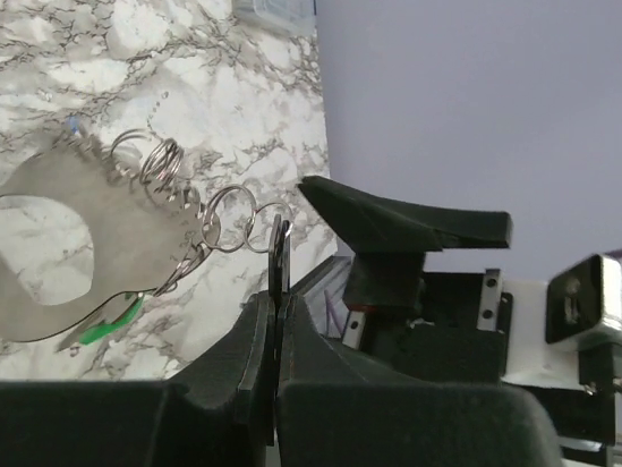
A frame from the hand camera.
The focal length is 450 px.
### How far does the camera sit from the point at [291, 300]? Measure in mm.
135 mm from the camera.

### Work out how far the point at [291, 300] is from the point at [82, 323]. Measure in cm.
About 27.7 cm.

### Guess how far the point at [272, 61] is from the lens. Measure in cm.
I'd say 59.6 cm.

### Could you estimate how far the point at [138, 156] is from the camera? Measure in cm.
39.4 cm.

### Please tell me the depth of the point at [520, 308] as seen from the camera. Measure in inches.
Looks like 9.7 in.

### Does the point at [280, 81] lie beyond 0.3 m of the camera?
Yes.

